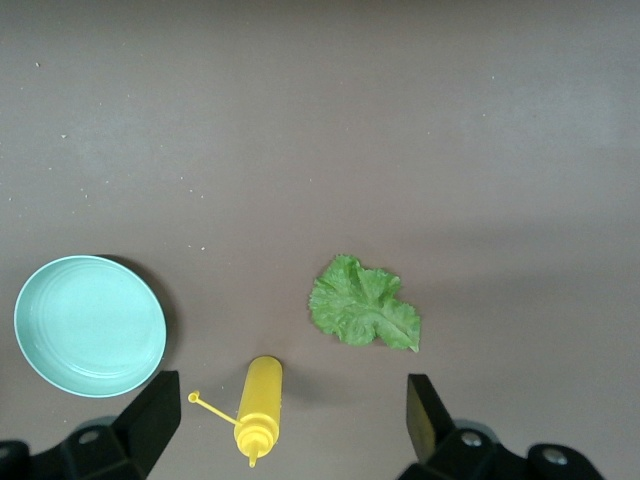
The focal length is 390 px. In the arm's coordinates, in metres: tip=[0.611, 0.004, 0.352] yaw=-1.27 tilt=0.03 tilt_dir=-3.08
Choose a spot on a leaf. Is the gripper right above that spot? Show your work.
Leaf: pixel (354, 307)
Going straight down, the gripper lands at: (313, 248)
Offset right in the picture ≈ 0.053 m
Offset up in the picture ≈ -0.079 m
Picture right, in the arm's axes = (cos(yaw), sin(yaw)) = (cos(-1.27), sin(-1.27)) = (0.296, -0.955)
Picture up, in the arm's axes = (-sin(yaw), cos(yaw)) = (0.955, 0.296)
Move = offset right × picture right + offset up × picture up = 0.053 × (0.296, -0.955) + (-0.079) × (0.955, 0.296) = (-0.060, -0.074) m
New position = tip + move = (0.611, 0.004) + (-0.060, -0.074) = (0.551, -0.070) m
Length of the move = √((-0.060)² + (-0.074)²) = 0.095 m
Lined up (within 0.02 m)? 0.095 ≥ 0.02, so no
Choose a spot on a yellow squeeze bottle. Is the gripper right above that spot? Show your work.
Yellow squeeze bottle: pixel (256, 432)
Going straight down, the gripper lands at: (313, 248)
Offset right in the picture ≈ -0.059 m
Offset up in the picture ≈ -0.168 m
Picture right, in the arm's axes = (cos(yaw), sin(yaw)) = (cos(-1.27), sin(-1.27)) = (0.296, -0.955)
Picture up, in the arm's axes = (-sin(yaw), cos(yaw)) = (0.955, 0.296)
Move = offset right × picture right + offset up × picture up = -0.059 × (0.296, -0.955) + (-0.168) × (0.955, 0.296) = (-0.178, 0.007) m
New position = tip + move = (0.611, 0.004) + (-0.178, 0.007) = (0.433, 0.011) m
Length of the move = √((-0.178)² + 0.007²) = 0.178 m
Lined up (within 0.02 m)? 0.178 ≥ 0.02, so no
